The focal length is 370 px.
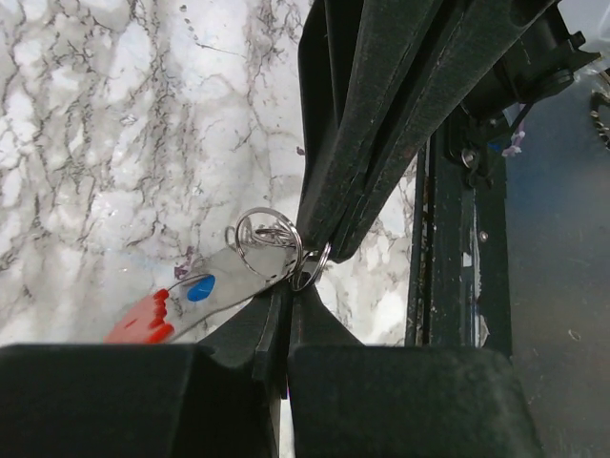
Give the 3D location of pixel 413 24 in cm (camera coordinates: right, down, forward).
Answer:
(2.3, -4.6, 8.2)

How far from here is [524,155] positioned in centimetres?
54.2

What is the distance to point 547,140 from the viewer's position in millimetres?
592

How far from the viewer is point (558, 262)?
1.669ft

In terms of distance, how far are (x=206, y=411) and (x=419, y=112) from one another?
0.081 metres

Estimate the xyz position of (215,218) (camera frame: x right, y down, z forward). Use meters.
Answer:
(-0.069, -0.012, 0.281)

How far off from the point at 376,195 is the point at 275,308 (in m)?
0.041

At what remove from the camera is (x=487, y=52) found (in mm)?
86

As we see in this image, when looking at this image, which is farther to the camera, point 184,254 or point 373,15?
point 184,254

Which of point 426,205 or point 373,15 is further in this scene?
point 426,205

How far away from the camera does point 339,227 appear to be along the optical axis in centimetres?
10.7

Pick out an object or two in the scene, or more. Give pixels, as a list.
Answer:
- keyring (269, 239)
- small ring (312, 271)

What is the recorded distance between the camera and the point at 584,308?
513mm

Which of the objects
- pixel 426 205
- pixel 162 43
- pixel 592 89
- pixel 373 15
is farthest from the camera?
pixel 592 89

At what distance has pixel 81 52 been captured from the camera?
10.34 inches

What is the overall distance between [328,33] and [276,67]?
10.31 inches

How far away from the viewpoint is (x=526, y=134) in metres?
0.563

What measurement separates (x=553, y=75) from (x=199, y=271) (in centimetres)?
39.7
